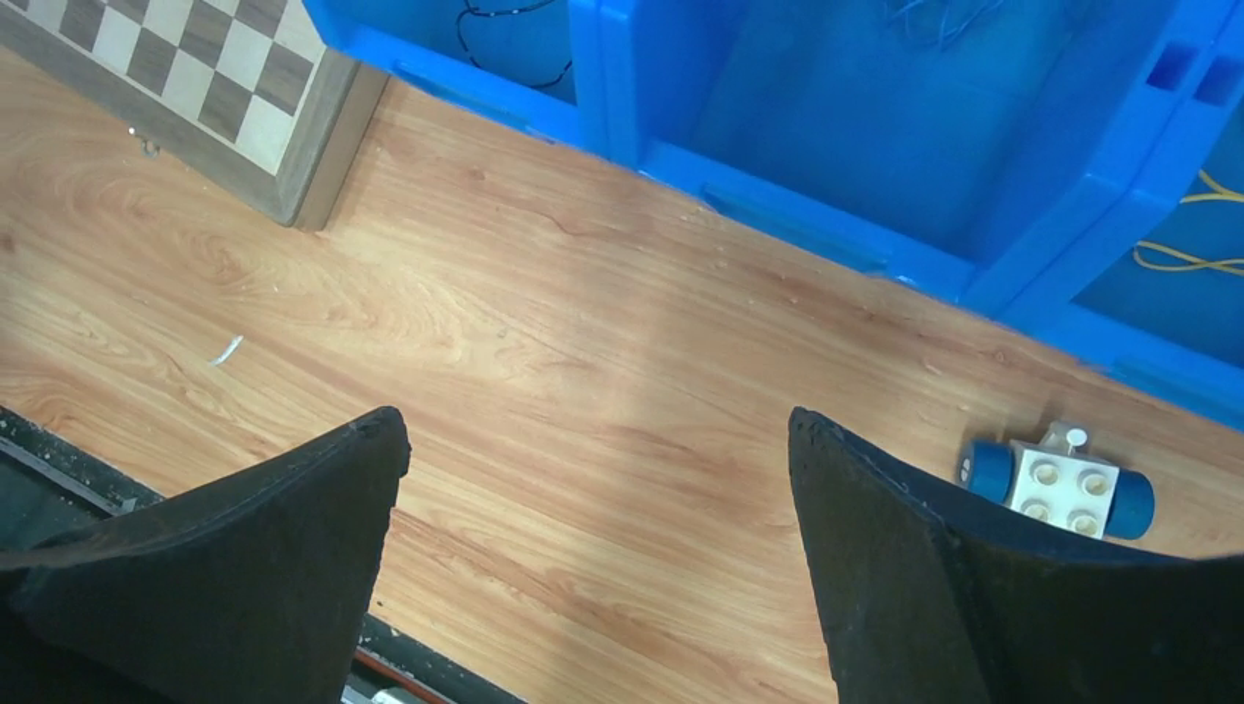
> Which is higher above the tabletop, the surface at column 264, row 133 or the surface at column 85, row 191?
the surface at column 264, row 133
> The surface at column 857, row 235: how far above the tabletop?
roughly 5.6 cm
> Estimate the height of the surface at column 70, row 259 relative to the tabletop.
roughly 0.0 cm
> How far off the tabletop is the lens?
roughly 30.0 cm
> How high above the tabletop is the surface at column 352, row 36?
roughly 5.7 cm
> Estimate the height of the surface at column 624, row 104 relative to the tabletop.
roughly 8.4 cm
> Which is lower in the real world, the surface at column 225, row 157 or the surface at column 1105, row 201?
the surface at column 225, row 157
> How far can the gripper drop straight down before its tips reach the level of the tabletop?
roughly 16.0 cm
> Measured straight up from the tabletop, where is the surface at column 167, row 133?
roughly 2.4 cm
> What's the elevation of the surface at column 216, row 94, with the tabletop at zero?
roughly 2.5 cm
